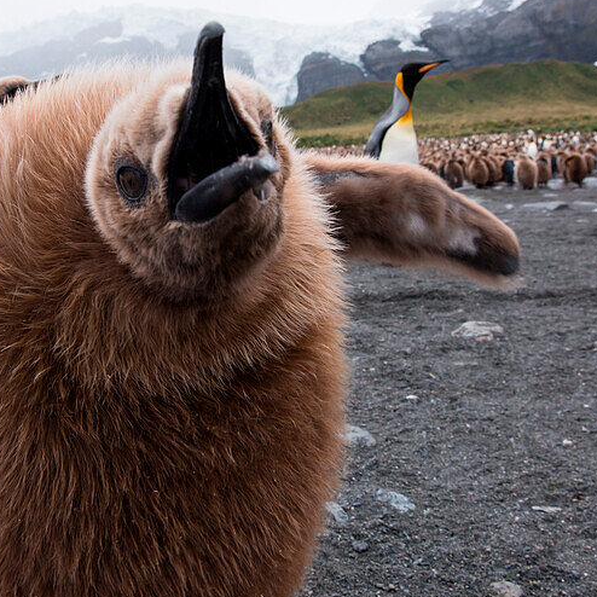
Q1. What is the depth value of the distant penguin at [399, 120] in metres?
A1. 3.60

